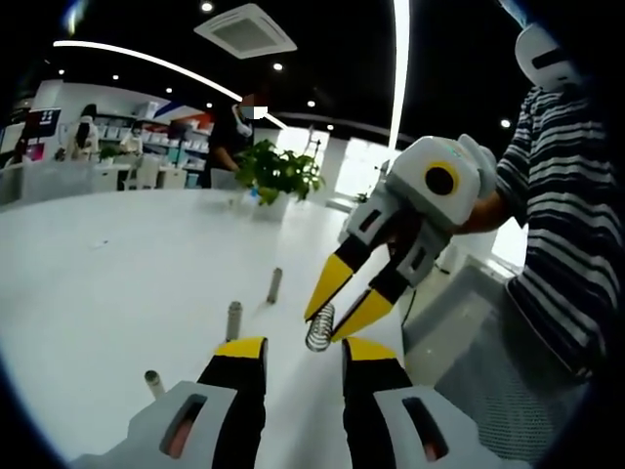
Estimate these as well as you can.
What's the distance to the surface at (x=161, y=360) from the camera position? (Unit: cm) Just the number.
14.6
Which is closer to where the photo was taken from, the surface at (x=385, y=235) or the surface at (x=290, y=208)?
surface at (x=385, y=235)
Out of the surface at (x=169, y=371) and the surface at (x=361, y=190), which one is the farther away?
surface at (x=361, y=190)
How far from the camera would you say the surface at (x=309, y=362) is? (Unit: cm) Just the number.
21.5
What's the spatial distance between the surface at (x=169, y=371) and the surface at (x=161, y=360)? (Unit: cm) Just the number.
1.7
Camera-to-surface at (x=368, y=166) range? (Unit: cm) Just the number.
466.7
